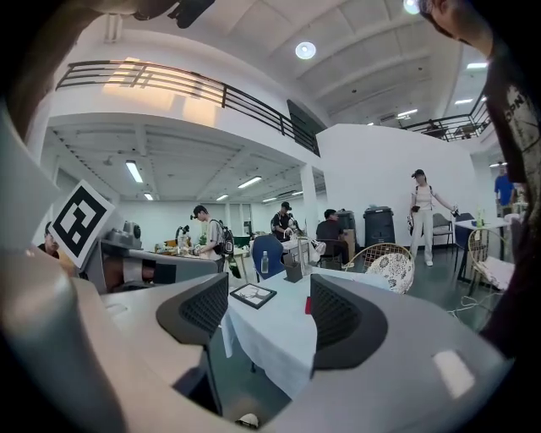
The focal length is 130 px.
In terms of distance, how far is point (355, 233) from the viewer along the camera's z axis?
2.463 m

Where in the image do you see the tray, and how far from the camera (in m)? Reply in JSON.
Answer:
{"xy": [254, 294], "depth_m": 0.570}

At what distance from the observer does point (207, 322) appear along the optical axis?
0.199 feet

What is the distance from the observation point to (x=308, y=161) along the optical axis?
2991mm

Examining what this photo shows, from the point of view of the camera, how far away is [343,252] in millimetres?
1856

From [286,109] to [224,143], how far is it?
2.270 metres

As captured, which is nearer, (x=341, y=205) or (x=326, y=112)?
(x=341, y=205)

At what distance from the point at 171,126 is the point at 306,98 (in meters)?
4.513

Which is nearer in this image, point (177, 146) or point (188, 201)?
point (177, 146)

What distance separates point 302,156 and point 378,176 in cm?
182.2

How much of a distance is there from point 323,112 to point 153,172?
6.336 meters

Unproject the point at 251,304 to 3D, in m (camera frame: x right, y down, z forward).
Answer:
(-0.078, 0.401, 0.494)

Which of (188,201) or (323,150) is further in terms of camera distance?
(188,201)

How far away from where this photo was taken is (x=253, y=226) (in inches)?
216.19

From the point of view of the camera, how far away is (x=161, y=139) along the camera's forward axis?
1.634m

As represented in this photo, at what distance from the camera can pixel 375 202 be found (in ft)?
7.703

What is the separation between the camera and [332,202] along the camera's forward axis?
317.5cm

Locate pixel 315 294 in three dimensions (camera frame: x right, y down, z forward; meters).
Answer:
(0.034, 0.060, 0.082)
